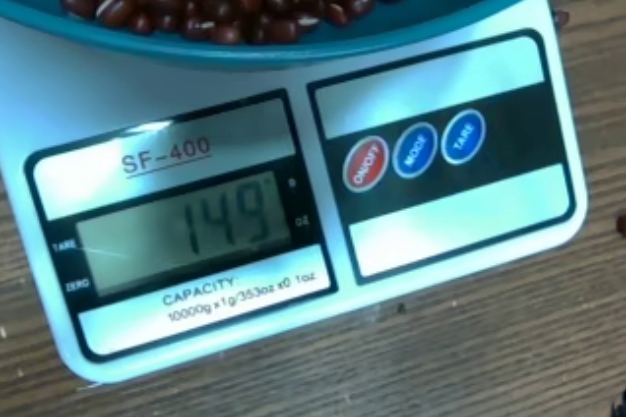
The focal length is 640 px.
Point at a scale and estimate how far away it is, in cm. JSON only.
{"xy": [243, 203], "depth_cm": 16.7}
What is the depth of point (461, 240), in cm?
17.8
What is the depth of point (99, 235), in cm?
16.2
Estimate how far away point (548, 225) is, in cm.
18.2
